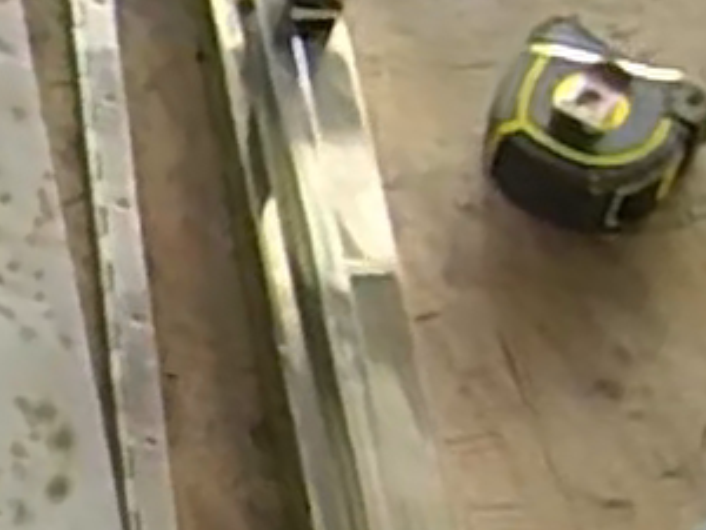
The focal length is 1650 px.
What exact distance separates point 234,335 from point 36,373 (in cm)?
7.4

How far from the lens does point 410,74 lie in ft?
2.204

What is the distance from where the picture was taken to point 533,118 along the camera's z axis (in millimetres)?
626

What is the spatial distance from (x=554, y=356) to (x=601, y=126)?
88 mm

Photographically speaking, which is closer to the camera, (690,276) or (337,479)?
(337,479)

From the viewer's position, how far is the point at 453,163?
2.122 ft

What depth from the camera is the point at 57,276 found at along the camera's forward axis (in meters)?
0.607

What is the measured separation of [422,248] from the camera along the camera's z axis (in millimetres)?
633

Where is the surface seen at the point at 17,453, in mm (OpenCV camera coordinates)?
(-117, 66, 569)

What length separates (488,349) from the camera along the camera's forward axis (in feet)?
2.002

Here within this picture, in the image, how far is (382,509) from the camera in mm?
569

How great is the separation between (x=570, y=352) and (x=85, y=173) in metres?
0.194

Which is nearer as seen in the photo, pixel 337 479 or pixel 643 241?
pixel 337 479

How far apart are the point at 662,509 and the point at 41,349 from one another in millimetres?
225

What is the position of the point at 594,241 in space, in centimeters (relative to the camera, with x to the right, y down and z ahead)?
(8.9, -0.8, 63.7)

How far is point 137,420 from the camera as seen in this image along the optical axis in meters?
0.574

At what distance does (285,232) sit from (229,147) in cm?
4.2

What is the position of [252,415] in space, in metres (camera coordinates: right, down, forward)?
(-0.036, 0.054, 0.588)

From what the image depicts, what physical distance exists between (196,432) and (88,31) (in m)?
0.186

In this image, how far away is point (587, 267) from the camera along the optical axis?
2.070ft
